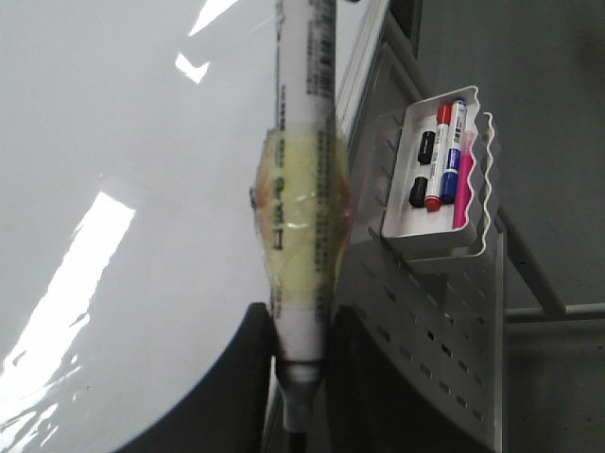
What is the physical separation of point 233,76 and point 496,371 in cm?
50.9

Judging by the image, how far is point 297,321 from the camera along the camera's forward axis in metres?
0.102

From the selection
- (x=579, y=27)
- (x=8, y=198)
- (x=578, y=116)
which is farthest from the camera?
(x=579, y=27)

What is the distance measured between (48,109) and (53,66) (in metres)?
0.043

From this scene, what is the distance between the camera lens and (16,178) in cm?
29.2

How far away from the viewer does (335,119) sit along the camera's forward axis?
0.105m

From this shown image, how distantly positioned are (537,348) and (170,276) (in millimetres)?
1013

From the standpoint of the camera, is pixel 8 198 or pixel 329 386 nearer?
pixel 329 386

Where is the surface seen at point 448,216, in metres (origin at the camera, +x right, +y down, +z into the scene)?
(0.144, 0.009, 0.463)

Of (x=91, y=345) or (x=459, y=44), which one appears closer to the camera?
(x=91, y=345)

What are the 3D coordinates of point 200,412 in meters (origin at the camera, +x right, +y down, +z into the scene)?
(-0.015, 0.030, 0.069)

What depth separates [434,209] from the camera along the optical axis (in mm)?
476

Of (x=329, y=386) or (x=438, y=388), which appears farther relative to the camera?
(x=438, y=388)

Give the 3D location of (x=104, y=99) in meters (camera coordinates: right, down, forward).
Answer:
(-0.142, -0.078, 0.337)

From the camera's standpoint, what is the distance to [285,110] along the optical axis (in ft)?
0.331

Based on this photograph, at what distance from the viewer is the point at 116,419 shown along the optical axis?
22.7 cm

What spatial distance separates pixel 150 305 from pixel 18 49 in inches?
9.20

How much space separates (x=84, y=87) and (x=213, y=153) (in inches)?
4.29

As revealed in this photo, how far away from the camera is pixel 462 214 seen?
1.447 ft

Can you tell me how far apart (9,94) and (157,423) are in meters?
0.338

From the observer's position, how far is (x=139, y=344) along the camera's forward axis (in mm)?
248

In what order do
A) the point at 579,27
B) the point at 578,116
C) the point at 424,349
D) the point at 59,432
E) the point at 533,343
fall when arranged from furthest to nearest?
1. the point at 579,27
2. the point at 578,116
3. the point at 533,343
4. the point at 424,349
5. the point at 59,432

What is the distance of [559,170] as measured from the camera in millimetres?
1303
